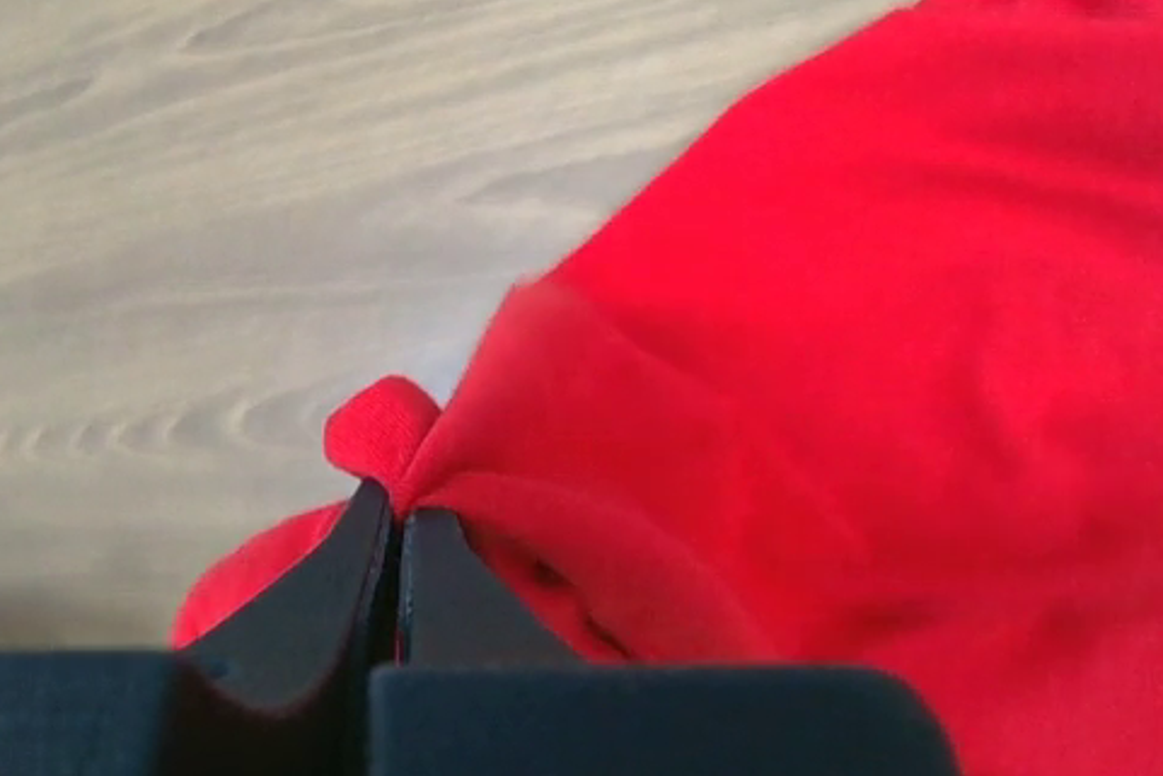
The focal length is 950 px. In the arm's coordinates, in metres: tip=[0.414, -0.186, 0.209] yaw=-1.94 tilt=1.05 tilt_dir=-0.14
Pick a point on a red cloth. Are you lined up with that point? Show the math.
Red cloth: pixel (859, 397)
Where the gripper would land if it went straight down: (630, 491)
Gap right in the picture ≈ 0.073 m
Gap up in the picture ≈ 0.028 m
Picture right, in the arm's axes = (cos(yaw), sin(yaw)) = (cos(-1.94), sin(-1.94)) = (-0.361, -0.933)
Picture up, in the arm's axes = (-sin(yaw), cos(yaw)) = (0.933, -0.361)
Move = gap right × picture right + gap up × picture up = 0.073 × (-0.361, -0.933) + 0.028 × (0.933, -0.361) = (0.000, -0.078) m
Target = tip + move = (0.414, -0.186) + (0.000, -0.078) = (0.414, -0.264) m
Distance to move = √(0.000² + (-0.078)²) = 0.078 m
Lined up (within 0.02 m)? 0.078 ≥ 0.02, so no
